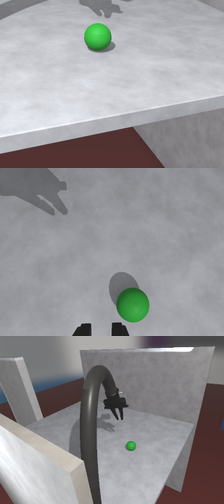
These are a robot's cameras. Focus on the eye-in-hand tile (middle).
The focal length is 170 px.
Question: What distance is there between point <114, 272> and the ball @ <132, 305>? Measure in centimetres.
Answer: roughly 8.6 centimetres

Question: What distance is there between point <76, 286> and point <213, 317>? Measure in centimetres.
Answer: roughly 26.9 centimetres

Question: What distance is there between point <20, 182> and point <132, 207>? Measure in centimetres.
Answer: roughly 24.9 centimetres

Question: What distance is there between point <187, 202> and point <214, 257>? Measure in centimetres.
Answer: roughly 14.0 centimetres

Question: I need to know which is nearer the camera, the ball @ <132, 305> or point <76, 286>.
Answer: the ball @ <132, 305>

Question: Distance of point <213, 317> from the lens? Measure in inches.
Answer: roughly 12.9 inches

